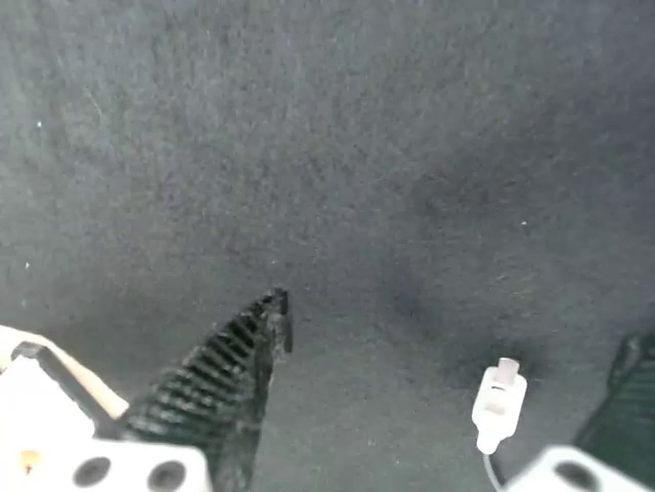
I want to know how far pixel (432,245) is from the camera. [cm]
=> It's about 15.2 cm away.
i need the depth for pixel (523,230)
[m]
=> It's roughly 0.143 m from the lens.
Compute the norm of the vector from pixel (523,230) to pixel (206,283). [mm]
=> Around 115 mm, point to point.
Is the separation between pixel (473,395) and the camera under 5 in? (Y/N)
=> N
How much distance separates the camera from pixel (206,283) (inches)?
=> Approximately 7.1 in.
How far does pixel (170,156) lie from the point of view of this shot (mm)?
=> It's roughly 153 mm from the lens.
